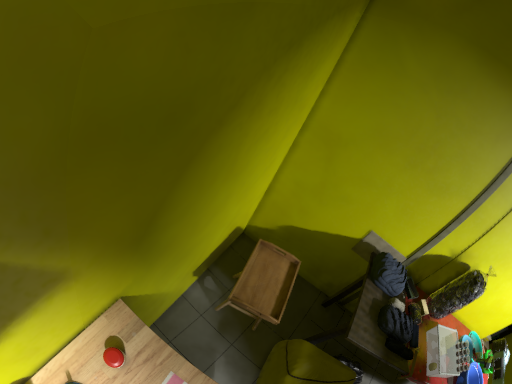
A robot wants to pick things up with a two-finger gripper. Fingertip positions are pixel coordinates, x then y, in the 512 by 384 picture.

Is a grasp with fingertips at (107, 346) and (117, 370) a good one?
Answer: Yes

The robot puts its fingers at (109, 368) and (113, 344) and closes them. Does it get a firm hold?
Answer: Yes

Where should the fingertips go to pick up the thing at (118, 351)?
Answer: [[112, 370], [118, 345]]

